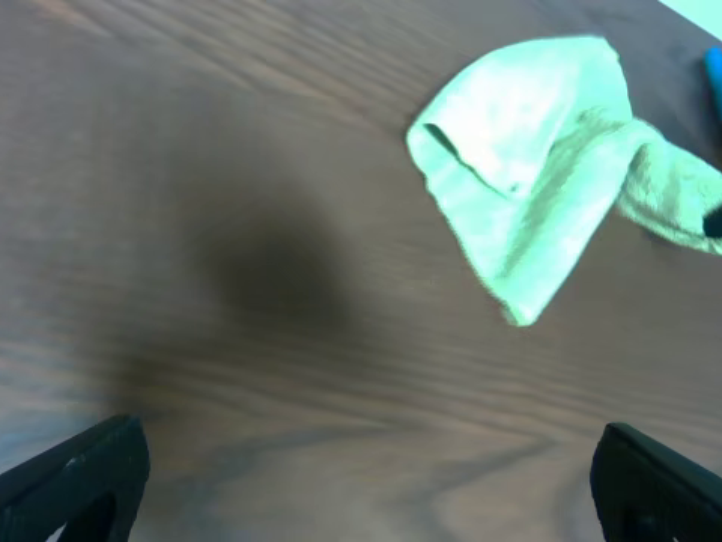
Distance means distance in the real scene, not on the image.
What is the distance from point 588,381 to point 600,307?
60 millimetres

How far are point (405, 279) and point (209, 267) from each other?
11.0cm

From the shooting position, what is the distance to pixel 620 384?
0.337 meters

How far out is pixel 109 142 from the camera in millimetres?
234

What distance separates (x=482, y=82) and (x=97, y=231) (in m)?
0.270

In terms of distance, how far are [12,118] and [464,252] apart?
247mm

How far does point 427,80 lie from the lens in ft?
1.148

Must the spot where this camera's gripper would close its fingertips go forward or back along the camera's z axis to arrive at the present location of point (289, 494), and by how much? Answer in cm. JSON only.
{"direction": "forward", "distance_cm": 12.4}

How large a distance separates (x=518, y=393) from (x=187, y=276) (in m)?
0.202

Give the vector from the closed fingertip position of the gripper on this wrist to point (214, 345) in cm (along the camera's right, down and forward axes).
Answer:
(-6.7, 0.0, 13.0)

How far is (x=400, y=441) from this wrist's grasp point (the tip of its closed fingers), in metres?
0.166

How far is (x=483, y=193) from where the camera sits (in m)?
0.333

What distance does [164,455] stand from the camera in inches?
7.97

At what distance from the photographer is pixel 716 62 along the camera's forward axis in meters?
0.579

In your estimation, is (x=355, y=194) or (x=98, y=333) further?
(x=355, y=194)

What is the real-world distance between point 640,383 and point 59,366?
1.170ft

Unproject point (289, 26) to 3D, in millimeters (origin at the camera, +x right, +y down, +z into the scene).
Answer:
(-45, -155, 309)

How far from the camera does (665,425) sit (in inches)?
13.54

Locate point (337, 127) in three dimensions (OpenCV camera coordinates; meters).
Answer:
(-0.014, -0.088, 0.299)

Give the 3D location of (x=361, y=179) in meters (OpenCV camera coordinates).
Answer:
(0.001, -0.055, 0.294)

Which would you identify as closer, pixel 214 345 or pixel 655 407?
pixel 214 345

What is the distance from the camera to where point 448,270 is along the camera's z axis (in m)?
0.302

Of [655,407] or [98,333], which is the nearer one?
[98,333]

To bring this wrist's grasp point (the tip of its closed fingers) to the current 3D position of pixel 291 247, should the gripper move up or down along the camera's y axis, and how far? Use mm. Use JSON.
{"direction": "up", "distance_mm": 46}

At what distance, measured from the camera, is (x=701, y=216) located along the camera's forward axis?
376 millimetres

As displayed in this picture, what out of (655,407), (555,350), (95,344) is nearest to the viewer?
(95,344)

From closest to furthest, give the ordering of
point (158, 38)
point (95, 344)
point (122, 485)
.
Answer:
point (122, 485) < point (95, 344) < point (158, 38)
